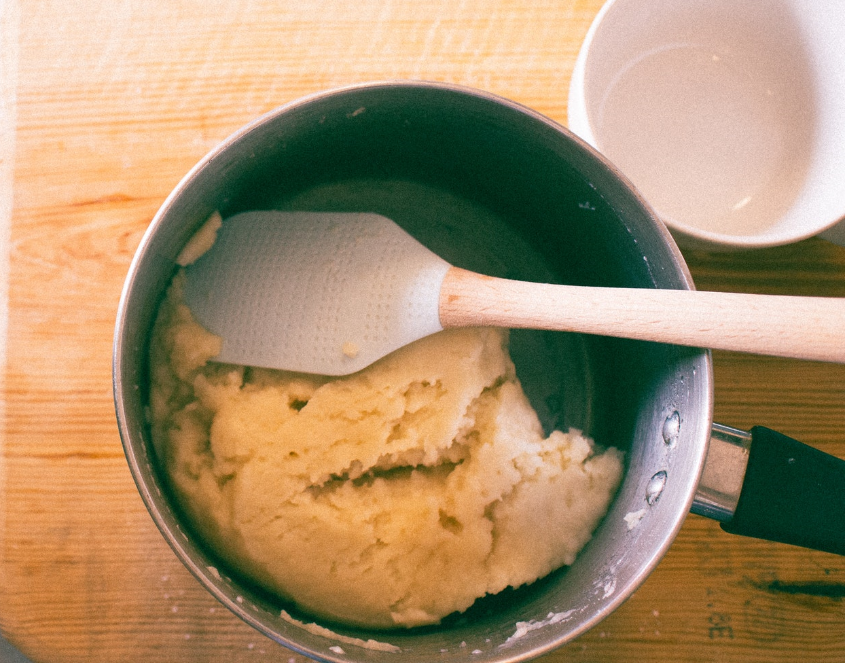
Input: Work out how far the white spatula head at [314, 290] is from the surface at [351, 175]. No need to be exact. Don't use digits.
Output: five centimetres
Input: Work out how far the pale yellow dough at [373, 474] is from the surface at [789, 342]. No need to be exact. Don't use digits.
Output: thirteen centimetres
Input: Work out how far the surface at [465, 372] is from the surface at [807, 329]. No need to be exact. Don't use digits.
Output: ten centimetres
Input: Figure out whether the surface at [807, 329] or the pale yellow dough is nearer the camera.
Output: the surface at [807, 329]
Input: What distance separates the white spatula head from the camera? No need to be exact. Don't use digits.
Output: twenty-six centimetres
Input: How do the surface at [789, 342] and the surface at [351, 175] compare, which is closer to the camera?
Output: the surface at [789, 342]
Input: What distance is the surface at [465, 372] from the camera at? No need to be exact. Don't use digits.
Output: twenty-six centimetres
